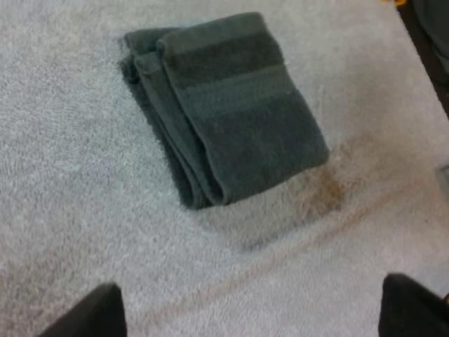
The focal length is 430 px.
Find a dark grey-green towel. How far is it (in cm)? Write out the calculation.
Pixel: (234, 122)
Edge pixels: (188, 28), (262, 190)
Apparent span = √((262 - 188)² + (190 - 28)²) = 178 px
Actual span ≈ 13.4 cm
Distance = focal length · actual span / apparent span = 430 · 13.4 / 178 = 32.4 cm
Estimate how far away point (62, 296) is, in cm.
24.0
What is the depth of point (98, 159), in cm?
27.6
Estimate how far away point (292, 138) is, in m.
0.352
